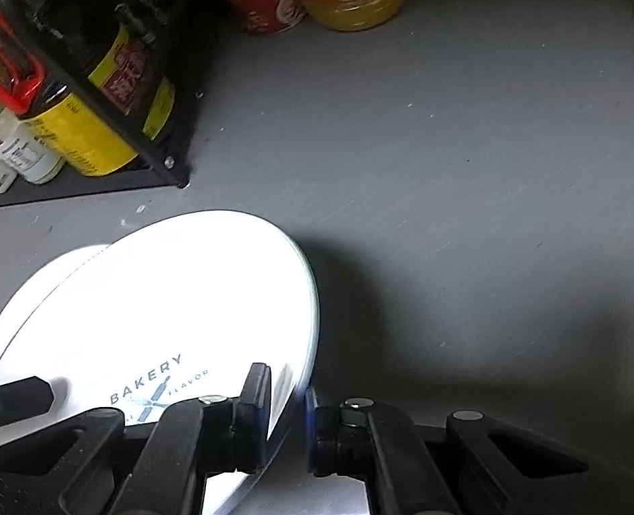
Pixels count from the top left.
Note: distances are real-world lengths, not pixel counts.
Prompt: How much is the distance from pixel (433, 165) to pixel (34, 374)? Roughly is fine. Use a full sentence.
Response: A straight line from pixel (433, 165) to pixel (34, 374) would be 23 cm long.

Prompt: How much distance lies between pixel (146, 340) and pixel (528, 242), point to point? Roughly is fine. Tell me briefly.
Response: Straight-line distance, pixel (146, 340) to pixel (528, 242): 18 cm.

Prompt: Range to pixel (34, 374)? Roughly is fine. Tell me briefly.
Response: The z-distance from the camera to pixel (34, 374) is 19 cm.

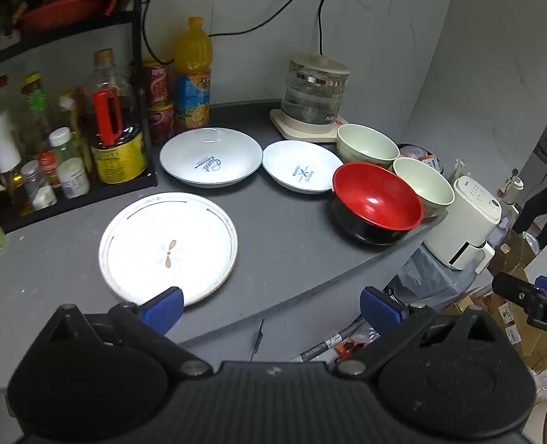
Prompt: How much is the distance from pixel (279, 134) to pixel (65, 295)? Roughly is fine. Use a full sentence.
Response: A straight line from pixel (279, 134) to pixel (65, 295) would be 57 cm long.

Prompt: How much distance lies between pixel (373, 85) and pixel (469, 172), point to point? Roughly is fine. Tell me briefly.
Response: Straight-line distance, pixel (373, 85) to pixel (469, 172): 49 cm.

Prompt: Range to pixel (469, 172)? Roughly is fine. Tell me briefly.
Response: The z-distance from the camera to pixel (469, 172) is 82 cm.

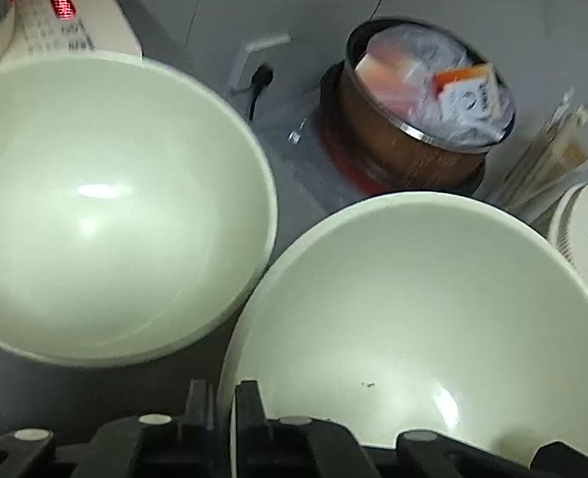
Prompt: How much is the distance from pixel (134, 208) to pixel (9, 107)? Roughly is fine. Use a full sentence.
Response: A straight line from pixel (134, 208) to pixel (9, 107) would be 8 cm long.

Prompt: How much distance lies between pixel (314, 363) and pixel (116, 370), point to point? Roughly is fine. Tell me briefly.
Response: Straight-line distance, pixel (314, 363) to pixel (116, 370): 10 cm.

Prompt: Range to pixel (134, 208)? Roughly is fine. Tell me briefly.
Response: The z-distance from the camera to pixel (134, 208) is 28 cm.

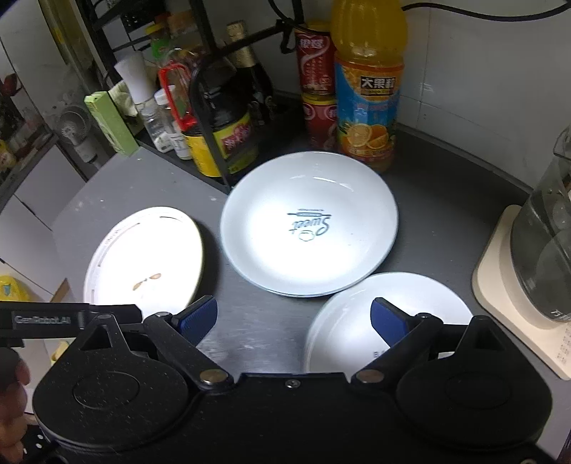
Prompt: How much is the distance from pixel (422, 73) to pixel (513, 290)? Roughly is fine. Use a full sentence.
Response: A straight line from pixel (422, 73) to pixel (513, 290) would be 27 cm long.

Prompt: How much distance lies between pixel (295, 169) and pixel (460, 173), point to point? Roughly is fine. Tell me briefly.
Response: Straight-line distance, pixel (295, 169) to pixel (460, 173): 23 cm.

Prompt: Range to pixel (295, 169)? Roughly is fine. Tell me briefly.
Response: The z-distance from the camera to pixel (295, 169) is 34 cm.

